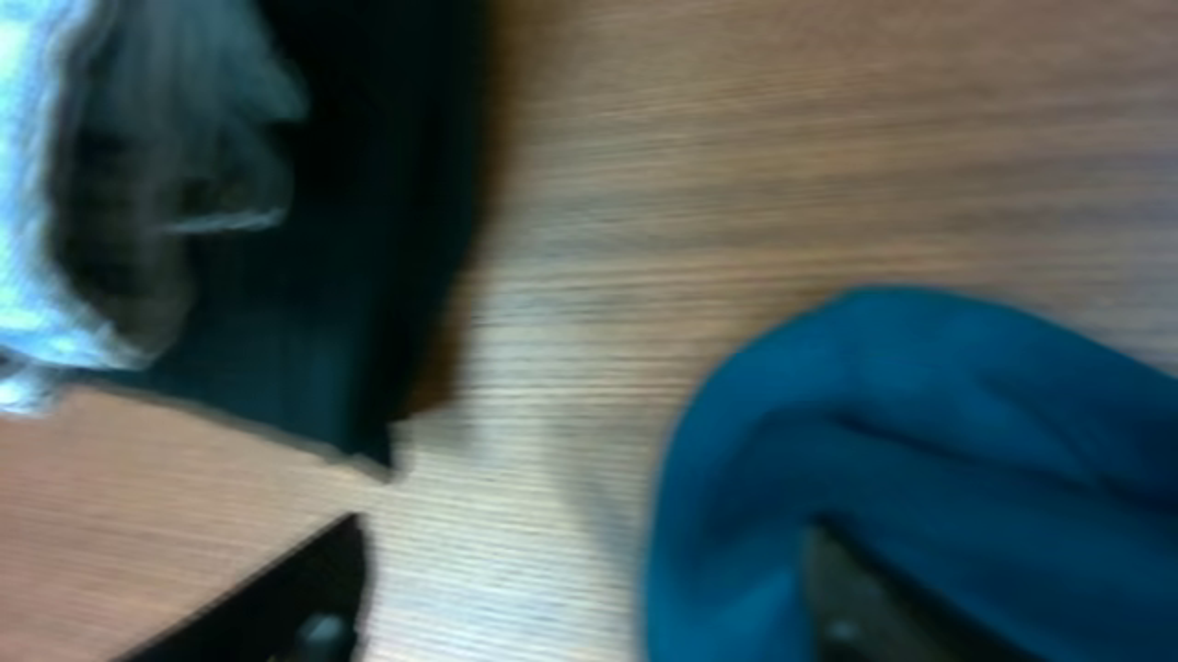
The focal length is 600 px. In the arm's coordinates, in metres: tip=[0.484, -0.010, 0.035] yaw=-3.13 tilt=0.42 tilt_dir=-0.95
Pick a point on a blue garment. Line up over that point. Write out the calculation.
Blue garment: at (923, 420)
Going straight down, the gripper lands at: (633, 457)
Error right in the picture ≈ 0.059 m
Error up in the picture ≈ 0.014 m
Picture right, in the arm's axes = (cos(yaw), sin(yaw)) = (cos(-3.13), sin(-3.13)) = (-1.000, -0.012)
Picture up, in the arm's axes = (-sin(yaw), cos(yaw)) = (0.012, -1.000)
Move = error right * picture right + error up * picture up = 0.059 * (-1.000, -0.012) + 0.014 * (0.012, -1.000) = (-0.059, -0.015) m
New position = tip + move = (0.484, -0.010) + (-0.059, -0.015) = (0.425, -0.025) m
Distance to move = sqrt((-0.059)^2 + (-0.015)^2) = 0.061 m
Already lined up (within 0.02 m)? 0.061 >= 0.02, so no
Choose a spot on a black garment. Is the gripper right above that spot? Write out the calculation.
Black garment: at (297, 352)
Going straight down, the gripper lands at: (633, 457)
Error right in the picture ≈ -0.065 m
Error up in the picture ≈ 0.026 m
Picture right, in the arm's axes = (cos(yaw), sin(yaw)) = (cos(-3.13), sin(-3.13)) = (-1.000, -0.012)
Picture up, in the arm's axes = (-sin(yaw), cos(yaw)) = (0.012, -1.000)
Move = error right * picture right + error up * picture up = -0.065 * (-1.000, -0.012) + 0.026 * (0.012, -1.000) = (0.065, -0.025) m
New position = tip + move = (0.484, -0.010) + (0.065, -0.025) = (0.549, -0.035) m
Distance to move = sqrt(0.065^2 + (-0.025)^2) = 0.070 m
Lined up (within 0.02 m)? 0.070 >= 0.02, so no
